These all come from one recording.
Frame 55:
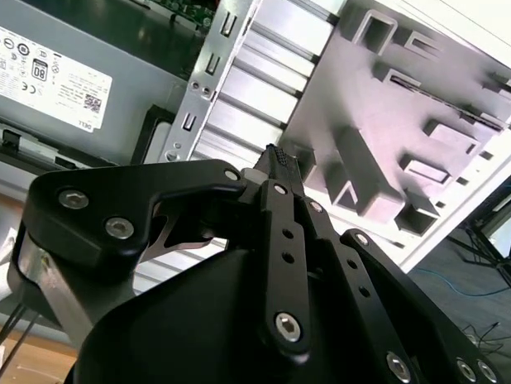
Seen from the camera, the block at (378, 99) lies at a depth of 0.35 m.
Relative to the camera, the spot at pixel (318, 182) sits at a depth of 0.41 m.
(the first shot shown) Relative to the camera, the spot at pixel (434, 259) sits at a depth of 1.59 m.
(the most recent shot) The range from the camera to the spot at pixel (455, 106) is 0.34 m.
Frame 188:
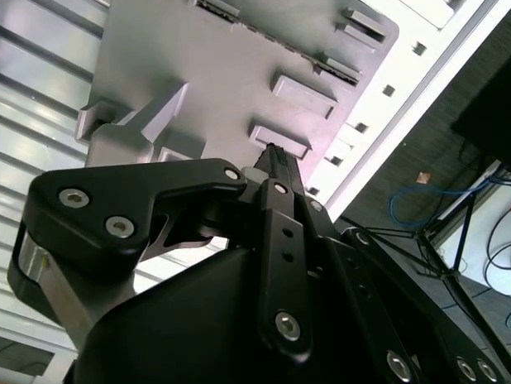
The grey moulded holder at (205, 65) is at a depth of 0.27 m.
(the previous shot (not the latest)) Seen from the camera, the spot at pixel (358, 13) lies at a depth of 0.29 m.
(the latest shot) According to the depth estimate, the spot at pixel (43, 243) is 0.07 m from the camera.
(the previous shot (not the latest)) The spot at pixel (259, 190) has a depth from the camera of 0.13 m.
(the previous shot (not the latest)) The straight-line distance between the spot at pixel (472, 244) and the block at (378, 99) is 1.34 m.
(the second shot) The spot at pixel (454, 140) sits 1.20 m from the camera.
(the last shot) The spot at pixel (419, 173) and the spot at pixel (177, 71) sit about 1.22 m from each other.
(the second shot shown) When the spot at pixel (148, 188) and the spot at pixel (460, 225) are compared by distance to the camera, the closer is the spot at pixel (148, 188).
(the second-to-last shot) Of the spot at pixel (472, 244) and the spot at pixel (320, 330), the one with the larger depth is the spot at pixel (472, 244).
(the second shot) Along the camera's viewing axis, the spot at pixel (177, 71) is 0.28 m out.
